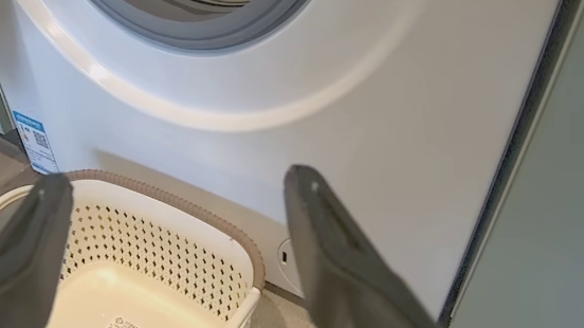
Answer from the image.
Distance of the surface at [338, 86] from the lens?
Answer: 413 millimeters.
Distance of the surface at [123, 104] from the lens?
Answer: 545 millimeters.
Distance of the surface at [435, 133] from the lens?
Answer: 395 millimeters.
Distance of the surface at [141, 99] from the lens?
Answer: 530 millimeters.
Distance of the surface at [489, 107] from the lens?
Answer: 364 millimeters.
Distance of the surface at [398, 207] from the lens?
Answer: 457 millimeters.
